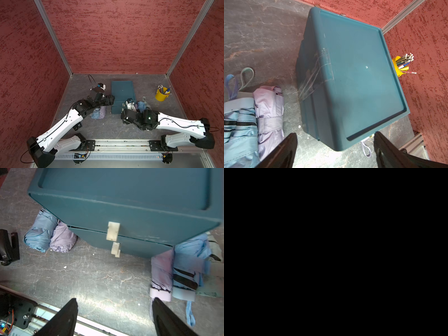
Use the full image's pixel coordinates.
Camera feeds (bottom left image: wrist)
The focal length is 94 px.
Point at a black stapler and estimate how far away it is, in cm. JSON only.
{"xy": [2, 246], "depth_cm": 30.3}
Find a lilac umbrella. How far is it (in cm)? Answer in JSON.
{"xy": [161, 269], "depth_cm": 24.7}
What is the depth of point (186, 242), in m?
0.230
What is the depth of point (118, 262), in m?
0.298
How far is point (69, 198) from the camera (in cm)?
9.1
